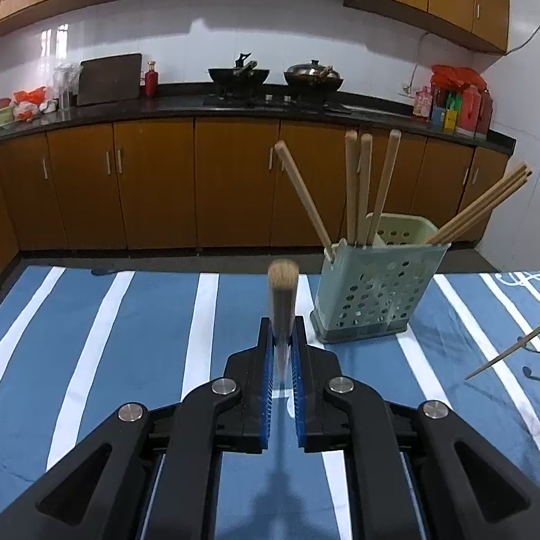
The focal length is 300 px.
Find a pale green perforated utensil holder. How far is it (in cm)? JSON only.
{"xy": [369, 294], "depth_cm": 32.4}
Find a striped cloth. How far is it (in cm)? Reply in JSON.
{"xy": [74, 344], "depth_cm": 29.6}
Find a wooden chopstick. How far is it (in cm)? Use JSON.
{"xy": [353, 149], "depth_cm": 18.7}
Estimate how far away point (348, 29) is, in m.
1.539
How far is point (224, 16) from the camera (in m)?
1.394
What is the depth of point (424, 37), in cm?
159.6
